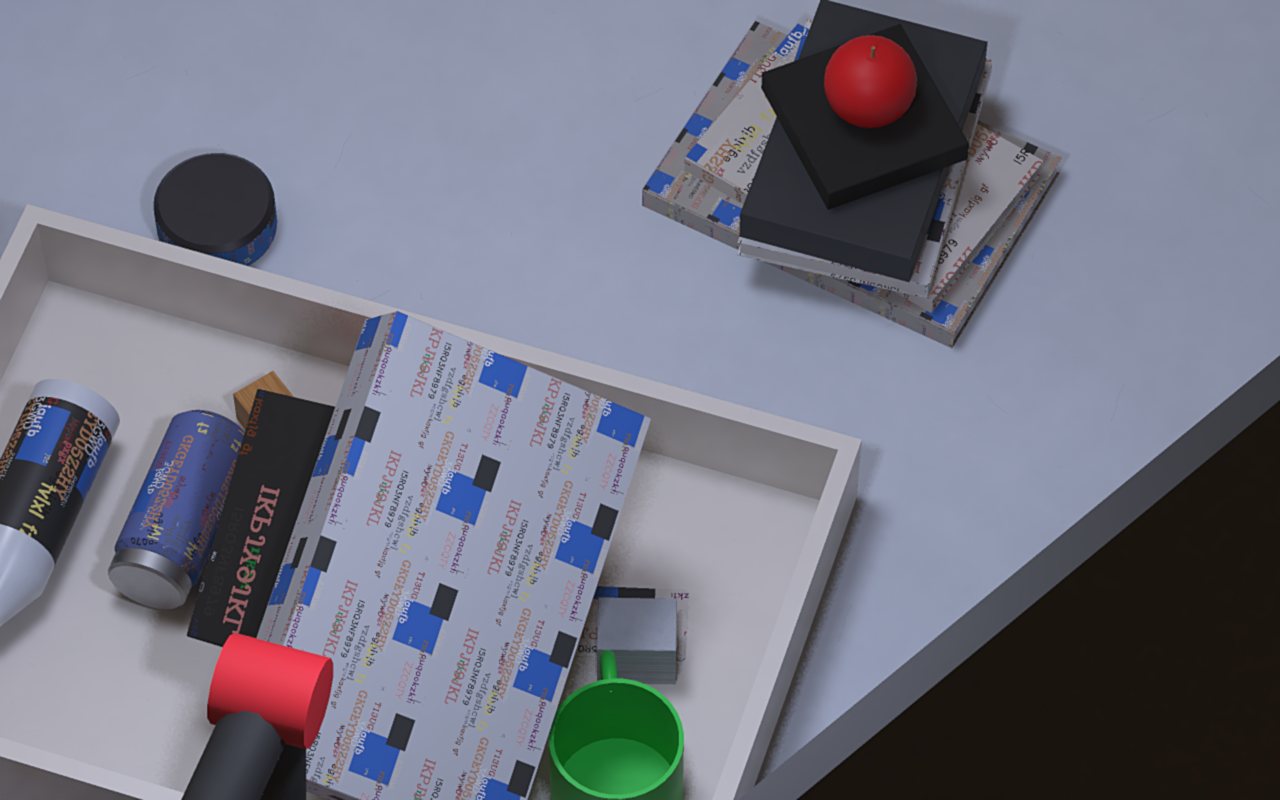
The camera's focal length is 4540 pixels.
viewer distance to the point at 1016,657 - 8.1ft
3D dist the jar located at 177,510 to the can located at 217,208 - 0.9ft
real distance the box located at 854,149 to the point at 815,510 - 0.8ft
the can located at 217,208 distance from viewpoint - 10.4ft
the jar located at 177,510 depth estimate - 9.9ft
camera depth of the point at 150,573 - 9.8ft
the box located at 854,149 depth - 10.2ft
